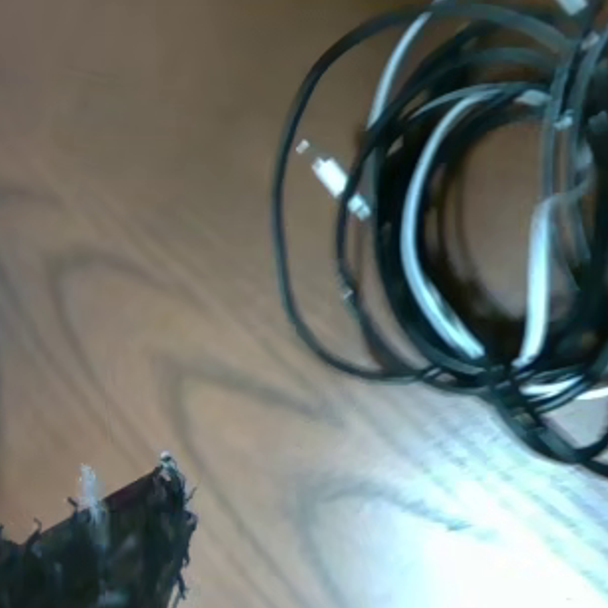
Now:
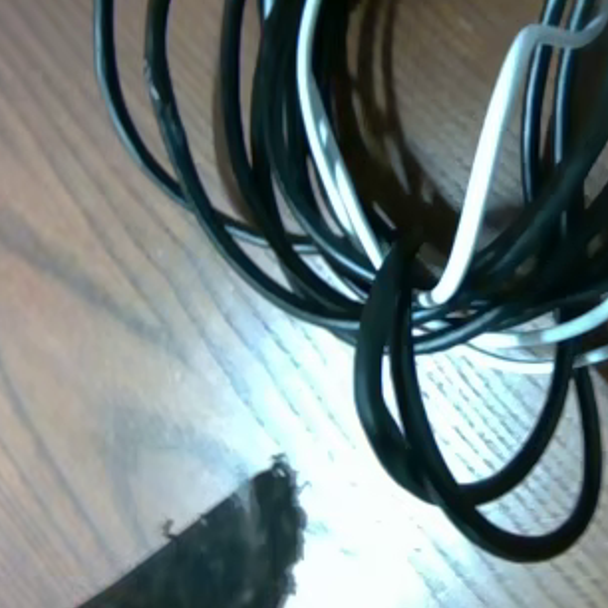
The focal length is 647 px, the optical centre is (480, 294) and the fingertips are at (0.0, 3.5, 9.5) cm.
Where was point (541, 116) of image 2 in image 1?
[569, 239]
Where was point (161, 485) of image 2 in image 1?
[338, 527]
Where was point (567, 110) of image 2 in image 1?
[584, 231]
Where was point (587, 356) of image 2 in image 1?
out of view
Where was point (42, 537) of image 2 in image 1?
[246, 602]
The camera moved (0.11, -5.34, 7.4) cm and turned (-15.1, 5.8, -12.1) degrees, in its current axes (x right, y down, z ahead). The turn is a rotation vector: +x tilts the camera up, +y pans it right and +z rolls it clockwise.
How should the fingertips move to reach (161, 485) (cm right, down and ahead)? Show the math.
Same point in image 1: (338, 527)
Lens distortion: small
With the camera's turn undone = (338, 527) rotated by (15.1, -5.8, 12.1) degrees = (249, 312)
Shift in y = 312 - 485 = -173 px
Pixels from centre = 312 - 294 = 18 px
Depth = (focal length * move down - pixels from centre * move ahead) / shift = (647 * (-5.34) - 18 * 7.4) / (-173) = (-3454.98 - 133.2) / (-173) = -3588.18 / (-173) = 20.7 cm
Right of the camera = (x - centre x) * depth / focal length = (161 - 480) * 20.7 / 647 = -10.2 cm
Down from the camera = (y - centre y) * depth / focal length = (485 - 294) * 20.7 / 647 = 6.1 cm
Offset = (right, down, depth) - fingertips = (-10.2, 6.1, 20.7) - (0.0, 3.5, 9.5) = (-10.2, 2.6, 11.2) cm
Between the fingers? no
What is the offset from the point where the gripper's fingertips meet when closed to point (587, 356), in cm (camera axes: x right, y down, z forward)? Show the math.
Same point in image 1: out of view, so can't triangulate
Depth by eye ≈ 15.0 cm
Right of the camera = (x - centre x) * depth / focal length = (587 - 480) * 15.0 / 647 = 2.5 cm
Down from the camera = (y - centre y) * depth / focal length = (356 - 294) * 15.0 / 647 = 1.4 cm
Offset = (right, down, depth) - fingertips = (2.5, 1.4, 15.0) - (0.0, 3.5, 9.5) = (2.5, -2.1, 5.5) cm
Between the fingers? no
